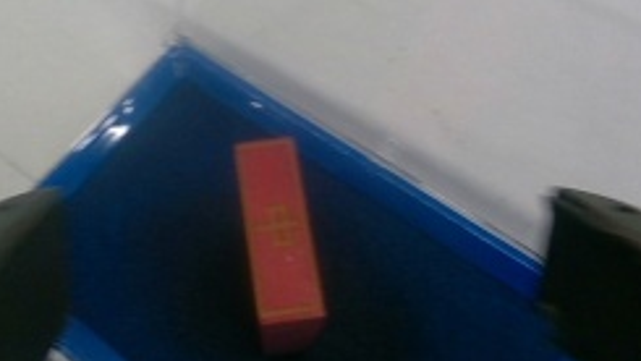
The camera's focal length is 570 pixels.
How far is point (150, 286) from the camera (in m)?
0.134
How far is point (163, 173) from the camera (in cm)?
14.7
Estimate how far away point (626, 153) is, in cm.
16.0
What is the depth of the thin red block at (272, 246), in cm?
9.0
